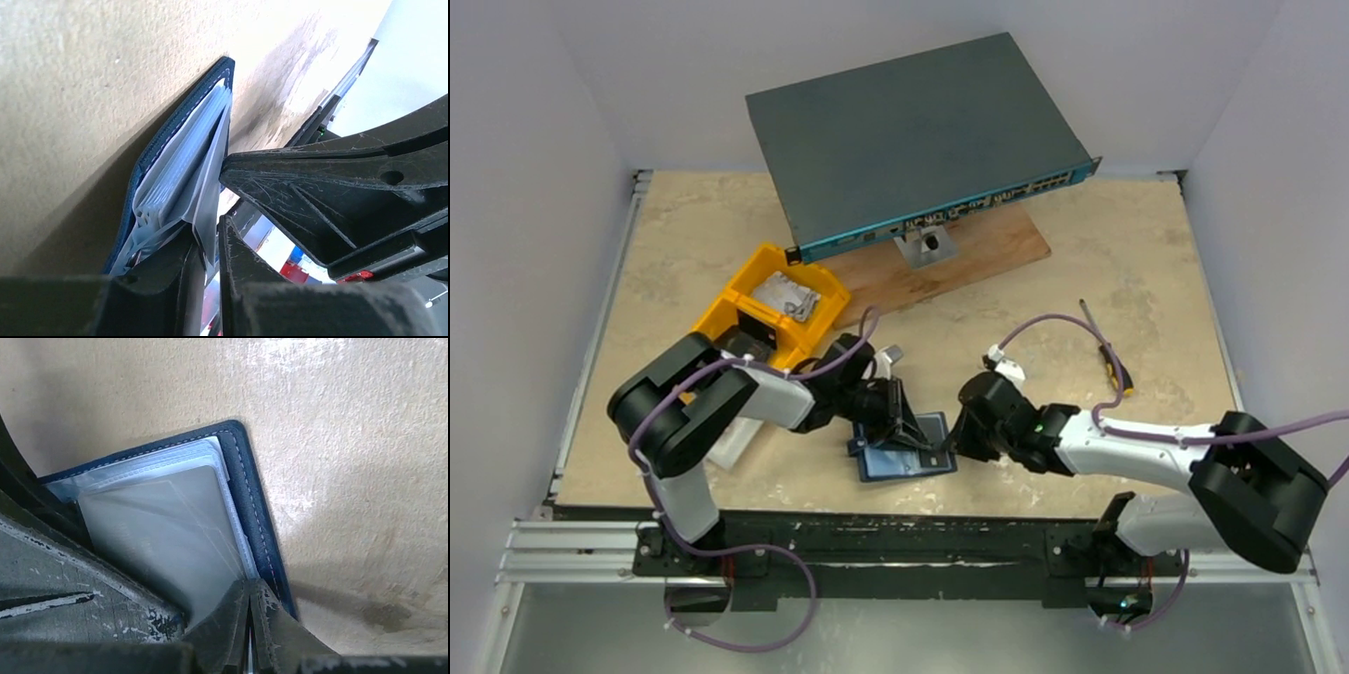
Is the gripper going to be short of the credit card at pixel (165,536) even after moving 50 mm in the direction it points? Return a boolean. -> false
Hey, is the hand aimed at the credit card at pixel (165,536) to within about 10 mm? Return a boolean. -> false
